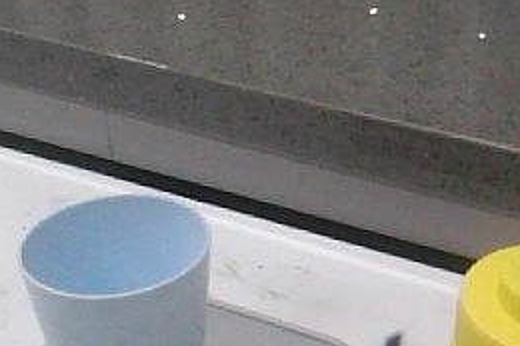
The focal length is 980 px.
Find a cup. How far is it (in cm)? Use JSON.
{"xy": [119, 311], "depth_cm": 37.7}
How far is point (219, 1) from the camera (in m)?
0.72
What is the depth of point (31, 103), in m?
0.69
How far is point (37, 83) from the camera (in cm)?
67.4
